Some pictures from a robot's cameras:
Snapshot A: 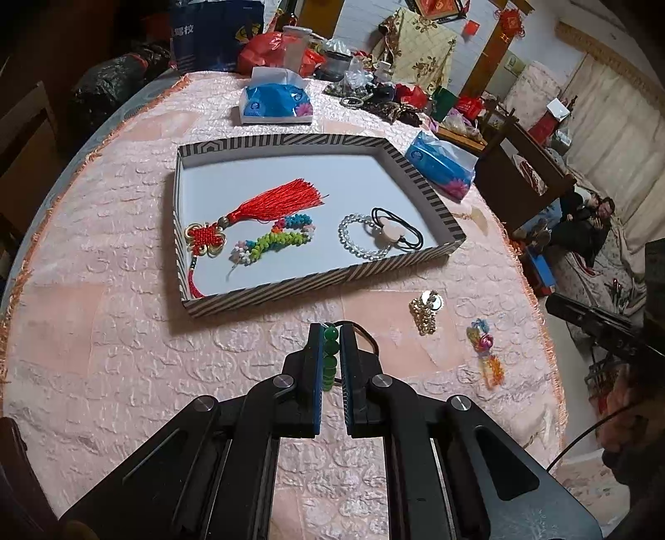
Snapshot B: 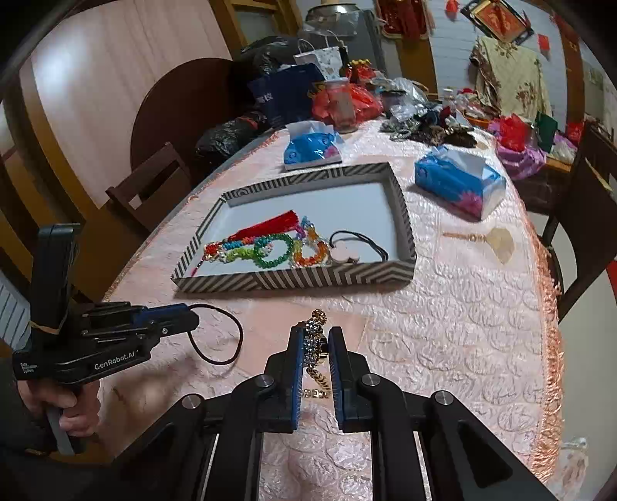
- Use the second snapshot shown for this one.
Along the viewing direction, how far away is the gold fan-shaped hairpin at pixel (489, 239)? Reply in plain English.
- The camera is 24.6 cm from the gold fan-shaped hairpin at pixel (489, 239).
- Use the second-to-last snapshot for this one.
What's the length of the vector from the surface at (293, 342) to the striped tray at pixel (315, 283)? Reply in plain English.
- approx 5.6 cm
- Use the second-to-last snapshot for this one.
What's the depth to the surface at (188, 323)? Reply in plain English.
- About 19.8 cm.
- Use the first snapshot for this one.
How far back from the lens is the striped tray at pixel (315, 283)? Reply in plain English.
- The striped tray at pixel (315, 283) sits about 22.8 cm away.
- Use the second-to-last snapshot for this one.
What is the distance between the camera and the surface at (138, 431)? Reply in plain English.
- Maybe 13.4 cm.
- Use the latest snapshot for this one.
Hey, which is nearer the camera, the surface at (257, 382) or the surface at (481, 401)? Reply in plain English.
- The surface at (257, 382) is in front.
